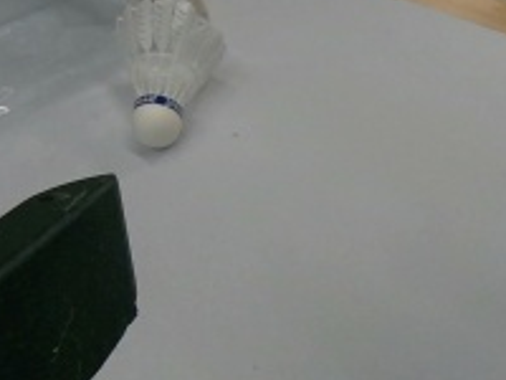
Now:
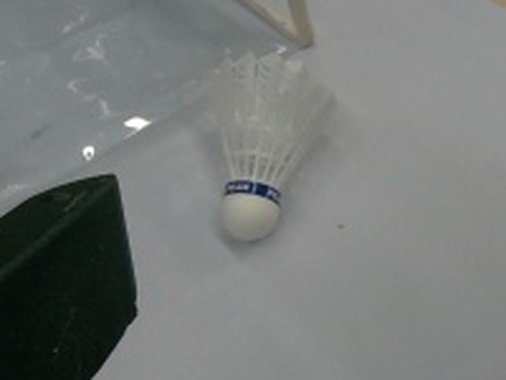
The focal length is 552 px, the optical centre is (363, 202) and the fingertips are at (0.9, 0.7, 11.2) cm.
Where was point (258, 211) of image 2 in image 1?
[162, 118]
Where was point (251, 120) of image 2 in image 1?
[151, 49]
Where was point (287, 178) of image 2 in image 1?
[187, 99]
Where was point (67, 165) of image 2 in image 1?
out of view
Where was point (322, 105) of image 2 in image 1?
[213, 38]
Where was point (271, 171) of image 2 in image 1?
[173, 88]
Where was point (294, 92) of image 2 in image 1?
[187, 26]
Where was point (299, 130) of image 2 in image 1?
[195, 58]
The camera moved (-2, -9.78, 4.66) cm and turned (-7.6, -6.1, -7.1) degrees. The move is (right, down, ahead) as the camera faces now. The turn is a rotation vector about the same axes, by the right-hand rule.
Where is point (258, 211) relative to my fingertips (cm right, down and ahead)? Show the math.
In image 1: (162, 118)
Lens distortion: small
With the camera's turn undone = (162, 118) rotated by (7.6, 6.1, 7.1) degrees = (237, 24)
Disparity in y = 24 - 211 = -187 px
Pixels from centre = 24 - 202 = -178 px
Depth = (focal length * move down - pixels from centre * move ahead) / disparity = (552 * (-9.78) - (-178) * 4.66) / (-187) = (-5398.56 - (-829.48)) / (-187) = -4569.08 / (-187) = 24.4 cm
Right of the camera = (x - centre x) * depth / focal length = (258 - 363) * 24.4 / 552 = -4.6 cm
Down from the camera = (y - centre y) * depth / focal length = (211 - 202) * 24.4 / 552 = 0.4 cm
From the fingertips = (right, down, depth) - fingertips = (-4.6, 0.4, 24.4) - (0.9, 0.7, 11.2) = (-5.5, -0.3, 13.2) cm
If I closed now, would that point be between the fingertips? no
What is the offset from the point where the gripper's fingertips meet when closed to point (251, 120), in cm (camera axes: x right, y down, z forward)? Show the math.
In image 1: (151, 49)
Lens distortion: small
With the camera's turn undone = (151, 49) rotated by (7.6, 6.1, 7.1) degrees = (232, -49)
Disparity in y = -49 - 120 = -169 px
Pixels from centre = -49 - 202 = -251 px
Depth = (focal length * move down - pixels from centre * move ahead) / disparity = (552 * (-9.78) - (-251) * 4.66) / (-169) = (-5398.56 - (-1169.66)) / (-169) = -4228.9 / (-169) = 25.0 cm
Right of the camera = (x - centre x) * depth / focal length = (251 - 363) * 25.0 / 552 = -5.1 cm
Down from the camera = (y - centre y) * depth / focal length = (120 - 202) * 25.0 / 552 = -3.7 cm
From the fingertips = (right, down, depth) - fingertips = (-5.1, -3.7, 25.0) - (0.9, 0.7, 11.2) = (-6.0, -4.4, 13.8) cm
If I closed now, would that point be between the fingertips? no
